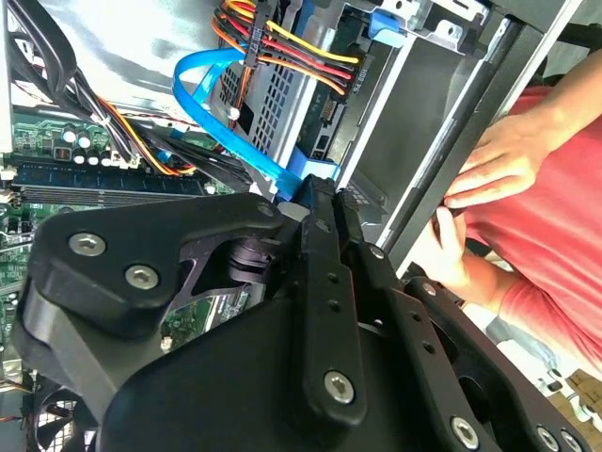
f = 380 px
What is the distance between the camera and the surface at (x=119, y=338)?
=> About 2.6 inches
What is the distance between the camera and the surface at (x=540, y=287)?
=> About 27.8 inches
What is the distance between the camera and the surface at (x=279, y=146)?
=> About 8.1 inches
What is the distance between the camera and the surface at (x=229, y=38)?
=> About 6.4 inches
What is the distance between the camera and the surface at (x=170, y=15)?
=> About 10.4 inches
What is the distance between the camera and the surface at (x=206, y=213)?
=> About 3.8 inches
